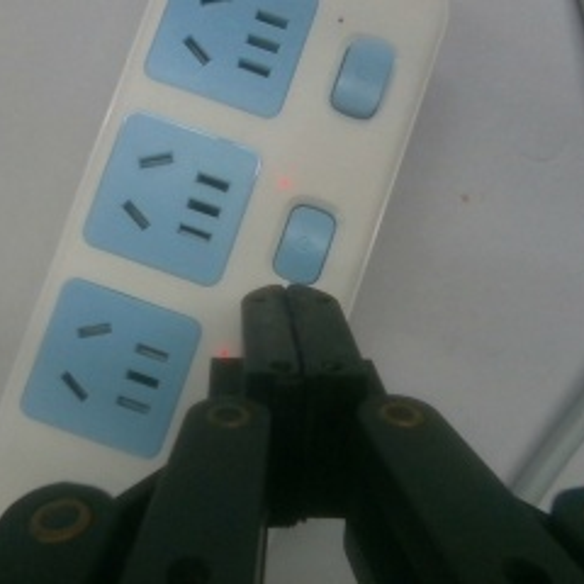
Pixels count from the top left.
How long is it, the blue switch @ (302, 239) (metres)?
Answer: 0.018
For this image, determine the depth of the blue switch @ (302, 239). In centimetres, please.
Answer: 12.4
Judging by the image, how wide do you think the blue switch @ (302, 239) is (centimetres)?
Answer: 1.1
